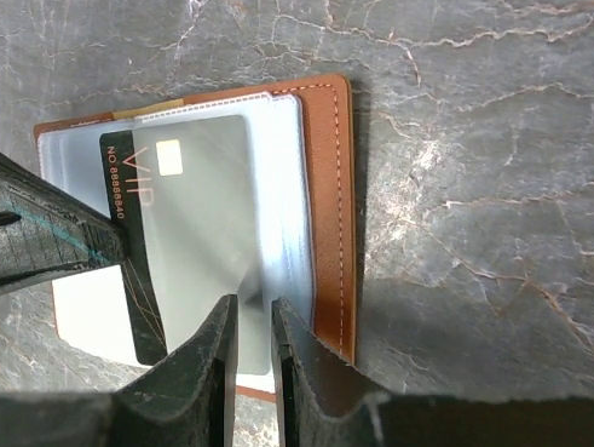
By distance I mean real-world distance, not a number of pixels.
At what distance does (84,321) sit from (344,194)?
13.7 centimetres

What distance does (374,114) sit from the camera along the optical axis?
0.138 meters

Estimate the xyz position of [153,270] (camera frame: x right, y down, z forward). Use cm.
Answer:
(-5.2, 1.7, 16.7)

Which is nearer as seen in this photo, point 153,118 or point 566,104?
point 566,104

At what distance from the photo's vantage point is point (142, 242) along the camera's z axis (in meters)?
0.167

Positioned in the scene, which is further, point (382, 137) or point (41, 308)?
point (41, 308)

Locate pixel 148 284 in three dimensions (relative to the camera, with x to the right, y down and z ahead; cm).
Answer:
(-5.5, 2.2, 16.9)

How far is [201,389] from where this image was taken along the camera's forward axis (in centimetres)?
7.6

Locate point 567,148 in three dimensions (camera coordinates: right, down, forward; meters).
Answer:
(0.062, -0.017, 0.113)

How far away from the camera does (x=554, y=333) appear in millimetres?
116

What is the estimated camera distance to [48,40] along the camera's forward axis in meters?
0.223

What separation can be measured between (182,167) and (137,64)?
6.2 centimetres

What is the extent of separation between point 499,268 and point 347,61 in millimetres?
71

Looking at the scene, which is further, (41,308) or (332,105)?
(41,308)

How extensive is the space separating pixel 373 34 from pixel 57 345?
8.31 inches

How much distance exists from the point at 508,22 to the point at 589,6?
1.6 centimetres

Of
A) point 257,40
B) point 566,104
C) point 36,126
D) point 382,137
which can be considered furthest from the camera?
point 36,126

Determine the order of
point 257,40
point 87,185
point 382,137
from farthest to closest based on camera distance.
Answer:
point 87,185
point 257,40
point 382,137

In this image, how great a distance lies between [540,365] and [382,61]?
89mm

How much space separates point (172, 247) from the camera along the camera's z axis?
6.39 inches

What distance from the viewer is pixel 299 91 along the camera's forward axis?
0.142m

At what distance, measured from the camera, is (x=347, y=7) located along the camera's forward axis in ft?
0.462

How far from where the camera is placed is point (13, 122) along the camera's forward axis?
0.806 feet
